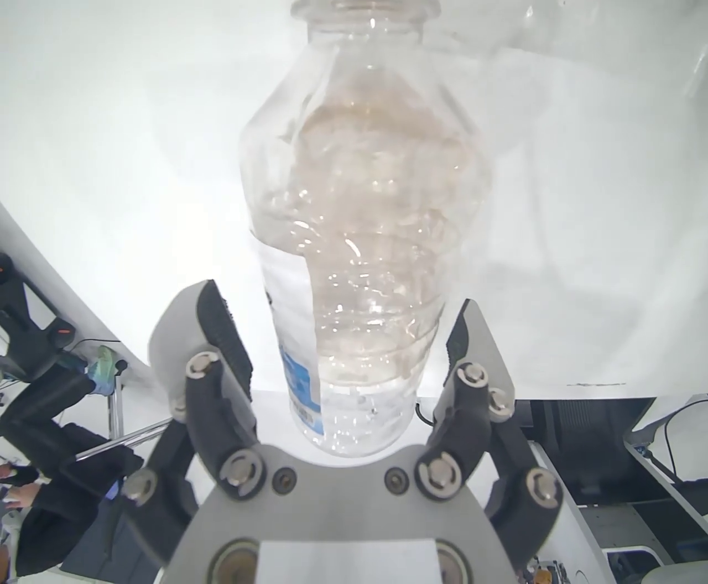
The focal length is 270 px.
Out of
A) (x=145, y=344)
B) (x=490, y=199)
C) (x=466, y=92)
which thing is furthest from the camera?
(x=145, y=344)

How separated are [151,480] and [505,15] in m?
0.164

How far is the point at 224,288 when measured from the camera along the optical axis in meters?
0.162

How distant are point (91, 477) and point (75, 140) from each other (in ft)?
5.326

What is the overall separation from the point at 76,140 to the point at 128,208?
0.037 m

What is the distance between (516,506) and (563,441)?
29.15 inches

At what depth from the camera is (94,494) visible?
1019 mm

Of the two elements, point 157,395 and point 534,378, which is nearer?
point 534,378

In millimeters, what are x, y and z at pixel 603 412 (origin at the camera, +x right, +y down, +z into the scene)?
(587, 267, 556)

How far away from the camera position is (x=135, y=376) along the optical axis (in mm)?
1557

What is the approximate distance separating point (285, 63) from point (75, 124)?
0.107 metres

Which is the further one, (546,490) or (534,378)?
(534,378)

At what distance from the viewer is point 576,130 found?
0.086 meters

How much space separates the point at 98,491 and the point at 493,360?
1694 mm

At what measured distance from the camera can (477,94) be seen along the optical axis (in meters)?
0.085

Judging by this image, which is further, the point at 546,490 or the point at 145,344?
the point at 145,344

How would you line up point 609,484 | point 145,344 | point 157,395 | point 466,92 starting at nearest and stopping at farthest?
point 466,92
point 145,344
point 609,484
point 157,395

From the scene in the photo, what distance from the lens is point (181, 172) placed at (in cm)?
11.9

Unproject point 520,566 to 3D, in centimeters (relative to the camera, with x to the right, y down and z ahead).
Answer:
(3.8, 5.9, 5.1)

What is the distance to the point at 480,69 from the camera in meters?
0.081

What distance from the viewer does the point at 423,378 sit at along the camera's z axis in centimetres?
18.5

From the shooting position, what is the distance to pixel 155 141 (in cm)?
11.1

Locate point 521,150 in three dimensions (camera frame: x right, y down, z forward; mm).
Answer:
(64, -53, 93)
